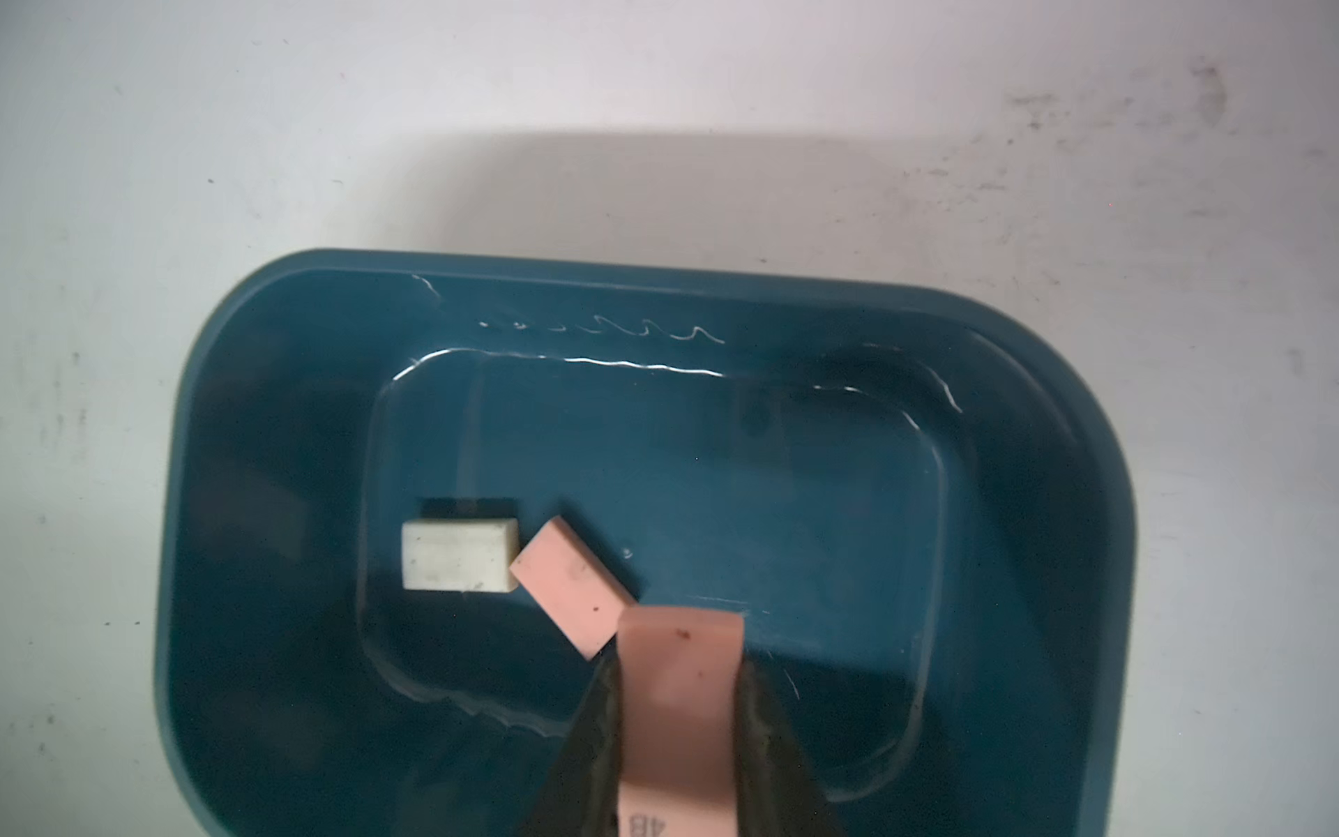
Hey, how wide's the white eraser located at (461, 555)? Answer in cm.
2.6 cm

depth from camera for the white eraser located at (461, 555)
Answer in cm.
17.7 cm

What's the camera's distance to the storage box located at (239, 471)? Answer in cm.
14.6 cm

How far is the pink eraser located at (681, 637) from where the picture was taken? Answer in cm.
8.4 cm

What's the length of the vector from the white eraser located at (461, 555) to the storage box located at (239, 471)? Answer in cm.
7.1 cm

